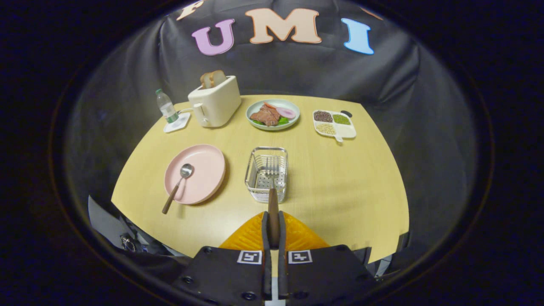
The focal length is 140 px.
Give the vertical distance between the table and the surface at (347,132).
0.015 metres
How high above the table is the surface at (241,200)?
0.000 metres
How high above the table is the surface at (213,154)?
0.018 metres
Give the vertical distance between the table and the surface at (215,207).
0.000 metres
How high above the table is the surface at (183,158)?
0.023 metres
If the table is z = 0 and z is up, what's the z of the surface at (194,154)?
0.018 metres
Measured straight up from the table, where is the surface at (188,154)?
0.026 metres
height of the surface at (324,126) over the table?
0.018 metres
